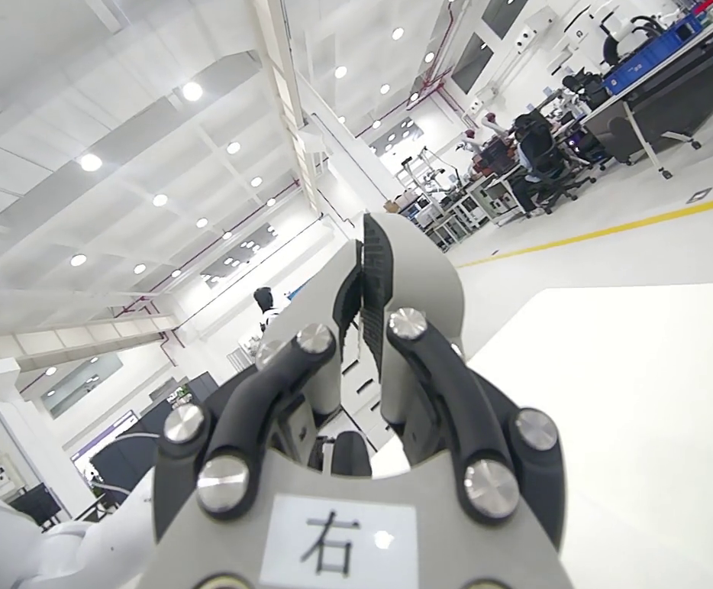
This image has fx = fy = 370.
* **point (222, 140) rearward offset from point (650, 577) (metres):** 4.73
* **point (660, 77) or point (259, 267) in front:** point (660, 77)
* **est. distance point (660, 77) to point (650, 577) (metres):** 3.74
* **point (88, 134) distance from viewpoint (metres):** 3.03
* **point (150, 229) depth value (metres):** 5.56
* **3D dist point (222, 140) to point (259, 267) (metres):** 2.64
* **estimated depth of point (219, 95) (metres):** 4.11
